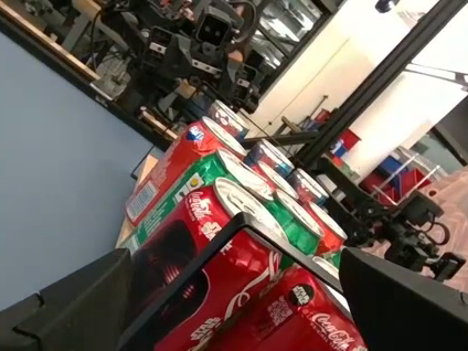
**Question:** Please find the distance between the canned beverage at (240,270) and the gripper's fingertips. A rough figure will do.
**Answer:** Around 3 inches

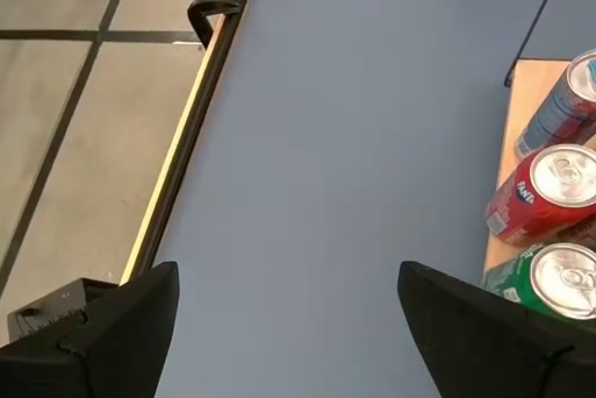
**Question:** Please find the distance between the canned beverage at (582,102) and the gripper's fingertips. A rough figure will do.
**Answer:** Around 14 inches

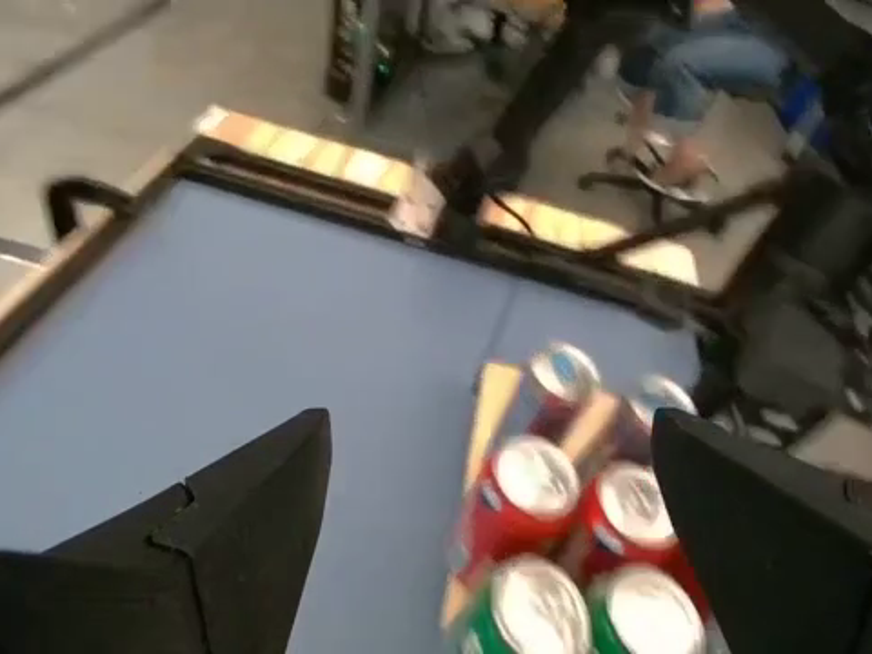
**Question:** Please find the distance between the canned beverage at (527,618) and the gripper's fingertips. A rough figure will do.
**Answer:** Around 10 inches

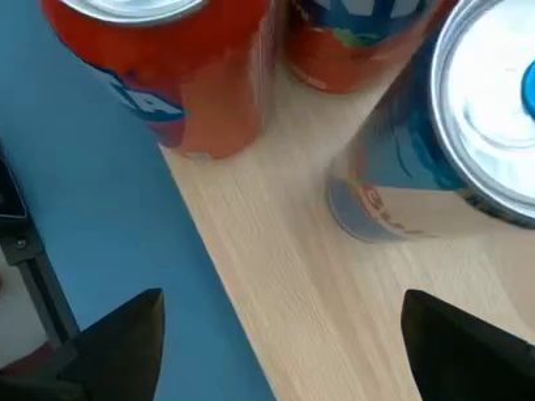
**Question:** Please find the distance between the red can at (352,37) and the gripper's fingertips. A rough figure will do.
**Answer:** Around 4 inches

